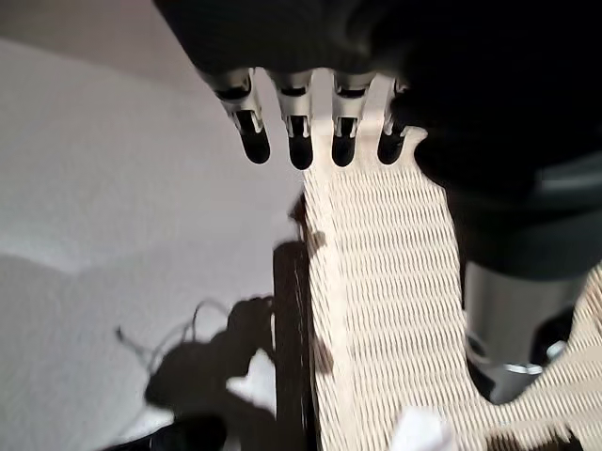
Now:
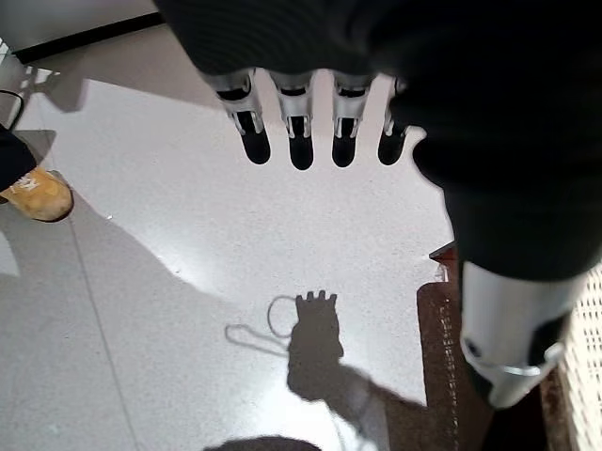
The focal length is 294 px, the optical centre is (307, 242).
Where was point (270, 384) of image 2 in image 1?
[105, 351]
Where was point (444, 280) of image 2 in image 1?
[298, 238]
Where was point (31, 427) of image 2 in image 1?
out of view
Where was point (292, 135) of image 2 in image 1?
on the gripper
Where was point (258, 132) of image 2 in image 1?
on the gripper
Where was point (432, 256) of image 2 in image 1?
[288, 217]
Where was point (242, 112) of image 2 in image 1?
on the gripper
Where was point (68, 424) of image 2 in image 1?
out of view
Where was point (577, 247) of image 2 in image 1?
on the gripper
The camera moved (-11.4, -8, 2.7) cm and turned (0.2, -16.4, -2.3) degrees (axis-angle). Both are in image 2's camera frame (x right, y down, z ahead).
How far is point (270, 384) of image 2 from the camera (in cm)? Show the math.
Match in image 1: (105, 351)
Lens distortion: small
Without the rotation = (105, 351) rotated by (-0.2, 16.4, 2.3) degrees = (207, 332)
Shift in x = 207 - 270 = -63 px
Pixels from centre = 207 - 307 = -100 px
Depth = (focal length * move right - pixels from centre * move ahead) / shift = (294 * (-11.4) - (-100) * 2.7) / (-63) = (-3351.6 - (-270)) / (-63) = -3081.6 / (-63) = 48.9 cm
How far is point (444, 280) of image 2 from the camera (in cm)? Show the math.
Match in image 1: (298, 238)
Lens distortion: small
Without the rotation = (298, 238) rotated by (-0.2, 16.4, 2.3) degrees = (384, 240)
Shift in x = 384 - 444 = -60 px
Pixels from centre = 384 - 307 = 77 px
Depth = (focal length * move right - pixels from centre * move ahead) / shift = (294 * (-11.4) - 77 * 2.7) / (-60) = (-3351.6 - 207.9) / (-60) = -3559.5 / (-60) = 59.3 cm
